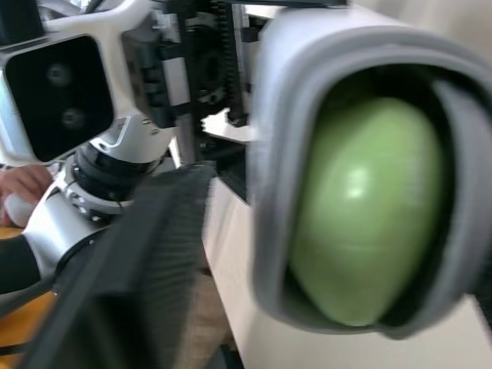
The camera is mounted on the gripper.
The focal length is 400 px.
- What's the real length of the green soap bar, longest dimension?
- About 4.2 cm
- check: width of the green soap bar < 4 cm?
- Yes
